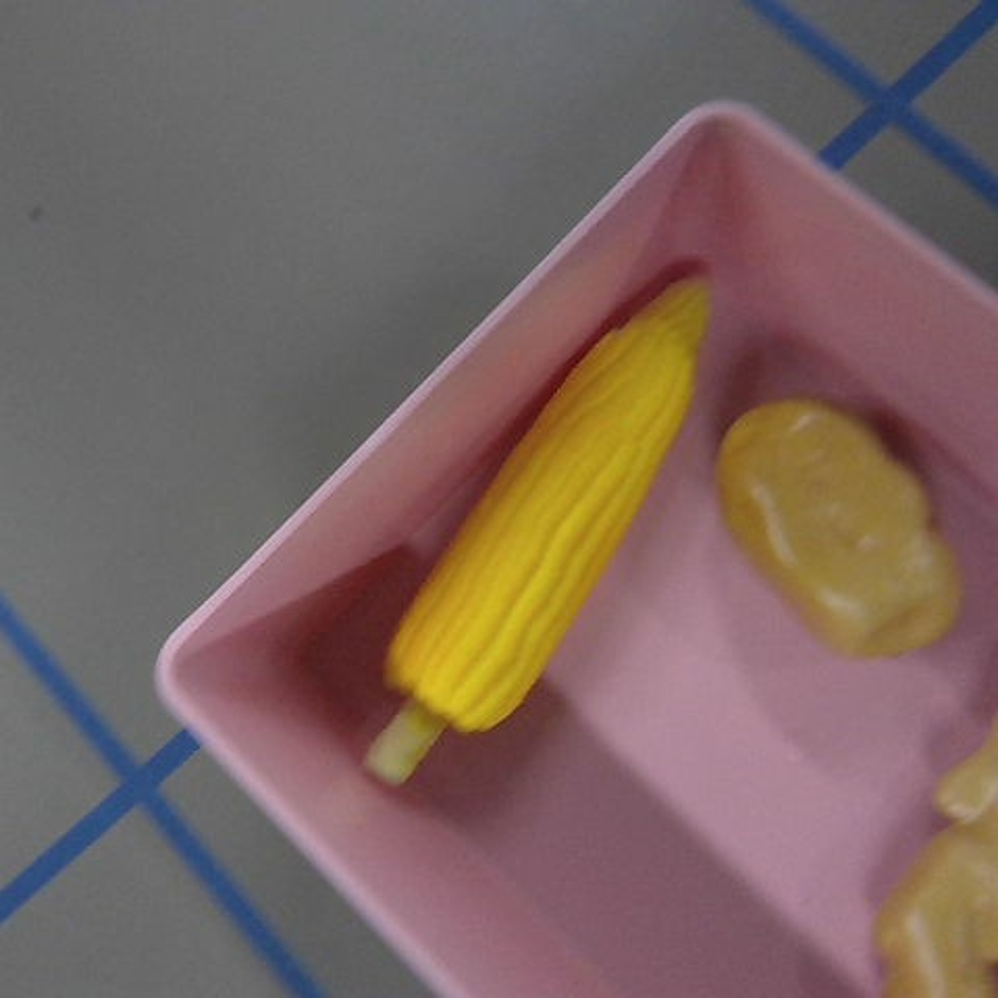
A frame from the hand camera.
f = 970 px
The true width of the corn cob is 4.7 cm.
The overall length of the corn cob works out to 20.8 cm.
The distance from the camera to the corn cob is 31.9 cm.
